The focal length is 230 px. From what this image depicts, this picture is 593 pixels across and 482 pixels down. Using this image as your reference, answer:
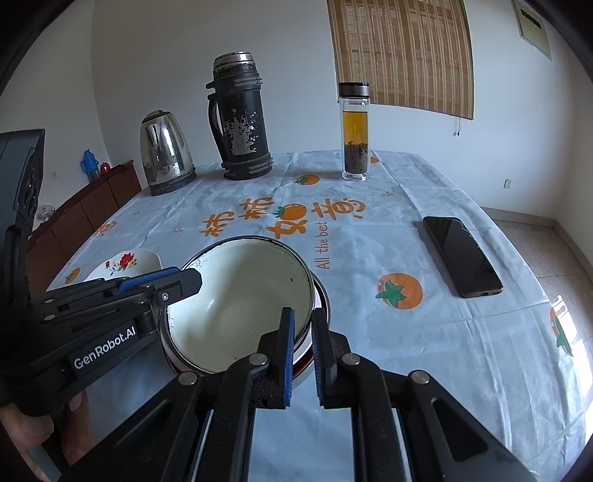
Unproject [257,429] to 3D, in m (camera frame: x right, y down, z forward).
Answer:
(-0.032, 0.136, 0.137)

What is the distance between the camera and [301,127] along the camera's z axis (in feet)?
5.236

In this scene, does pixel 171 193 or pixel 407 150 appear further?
pixel 407 150

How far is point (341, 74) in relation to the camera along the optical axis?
1.306 metres

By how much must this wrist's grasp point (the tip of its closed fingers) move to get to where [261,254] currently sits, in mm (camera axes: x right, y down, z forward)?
(-30, -37, 49)

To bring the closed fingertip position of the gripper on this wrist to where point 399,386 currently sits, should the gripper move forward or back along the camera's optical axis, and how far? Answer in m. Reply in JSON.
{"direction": "back", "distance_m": 0.062}

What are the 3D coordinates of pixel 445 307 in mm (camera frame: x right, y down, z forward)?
(160, 56, 206)

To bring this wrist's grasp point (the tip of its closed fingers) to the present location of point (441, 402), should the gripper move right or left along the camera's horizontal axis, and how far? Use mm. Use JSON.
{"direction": "right", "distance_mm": 46}

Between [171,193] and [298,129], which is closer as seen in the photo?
[171,193]

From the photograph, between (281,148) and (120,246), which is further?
(281,148)

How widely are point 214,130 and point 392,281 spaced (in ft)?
1.808

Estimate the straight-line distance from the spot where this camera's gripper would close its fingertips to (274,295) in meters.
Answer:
0.050

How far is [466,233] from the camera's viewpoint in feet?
0.939

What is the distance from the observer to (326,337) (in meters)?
0.094

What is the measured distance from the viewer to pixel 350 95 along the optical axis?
1.199 feet

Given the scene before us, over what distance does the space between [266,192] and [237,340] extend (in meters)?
0.358

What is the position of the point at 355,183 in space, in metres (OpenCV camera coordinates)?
(0.121, -0.153, 0.461)

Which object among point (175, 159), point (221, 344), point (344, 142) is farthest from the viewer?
point (175, 159)

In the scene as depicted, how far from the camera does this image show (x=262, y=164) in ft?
1.765

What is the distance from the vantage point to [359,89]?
34.9 centimetres

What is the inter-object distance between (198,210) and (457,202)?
0.539m

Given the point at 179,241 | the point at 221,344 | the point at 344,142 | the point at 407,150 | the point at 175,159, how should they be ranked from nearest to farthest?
the point at 221,344 < the point at 179,241 < the point at 344,142 < the point at 175,159 < the point at 407,150

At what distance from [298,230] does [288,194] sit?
13.1cm

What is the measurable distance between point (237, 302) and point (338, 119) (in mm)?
1757

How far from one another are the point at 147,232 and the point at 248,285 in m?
0.351

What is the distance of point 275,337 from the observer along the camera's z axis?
0.318ft

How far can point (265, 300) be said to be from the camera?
177mm
